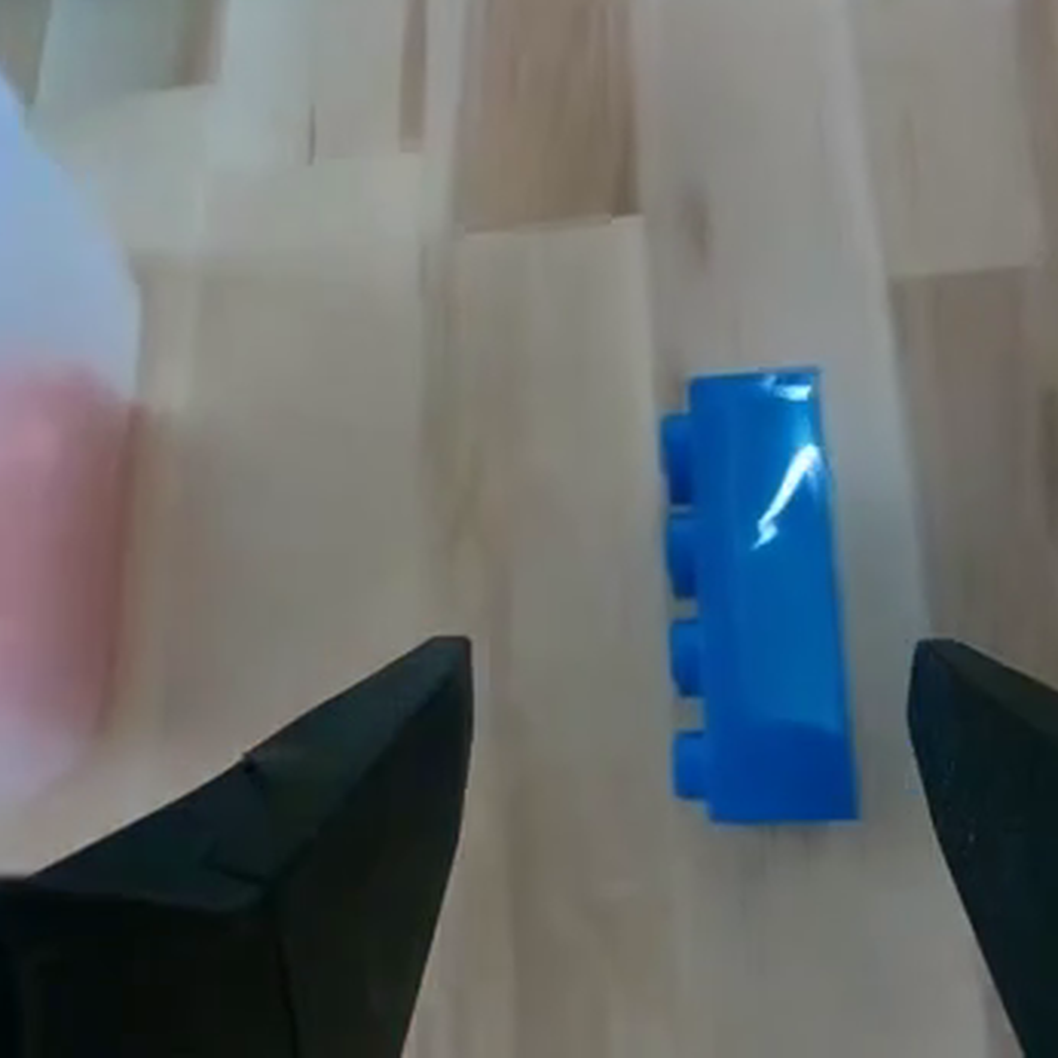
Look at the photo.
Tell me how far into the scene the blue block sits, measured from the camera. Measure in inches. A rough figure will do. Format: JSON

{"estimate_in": 5}

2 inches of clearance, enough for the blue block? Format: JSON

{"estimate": true}

